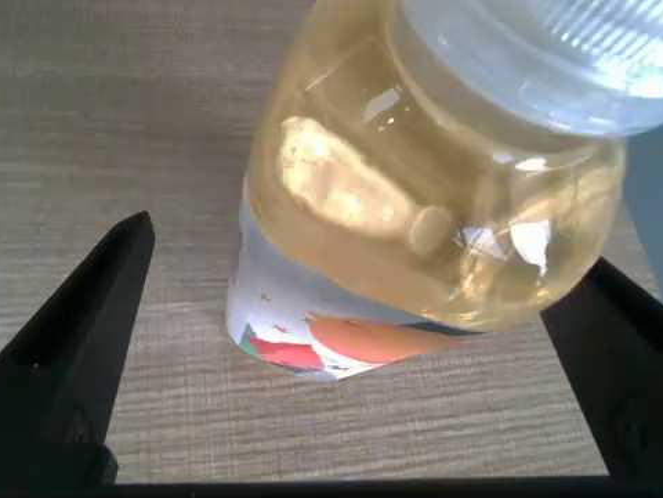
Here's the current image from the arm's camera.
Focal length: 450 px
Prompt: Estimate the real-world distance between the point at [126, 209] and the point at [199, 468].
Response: 12.0 cm

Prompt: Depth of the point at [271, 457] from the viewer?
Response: 19.1 cm

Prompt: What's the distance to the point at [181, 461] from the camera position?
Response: 18.2 cm

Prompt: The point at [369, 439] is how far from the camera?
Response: 20.4 cm

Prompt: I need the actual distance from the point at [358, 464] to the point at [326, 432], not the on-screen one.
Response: 1.9 cm

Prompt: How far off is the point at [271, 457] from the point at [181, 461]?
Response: 3.8 cm

